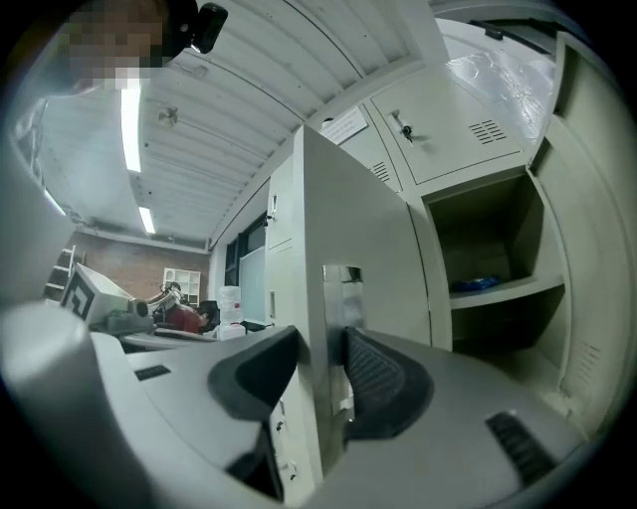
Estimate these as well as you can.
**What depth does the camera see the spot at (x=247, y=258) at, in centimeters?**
About 285.4 cm.

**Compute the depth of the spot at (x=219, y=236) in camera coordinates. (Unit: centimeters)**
About 340.7 cm.

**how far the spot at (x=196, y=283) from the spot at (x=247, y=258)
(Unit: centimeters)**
About 250.4 cm.

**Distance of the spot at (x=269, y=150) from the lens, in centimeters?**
About 163.6 cm.

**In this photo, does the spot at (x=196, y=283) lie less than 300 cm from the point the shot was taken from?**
Nope.

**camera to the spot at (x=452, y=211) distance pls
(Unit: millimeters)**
About 306 mm.

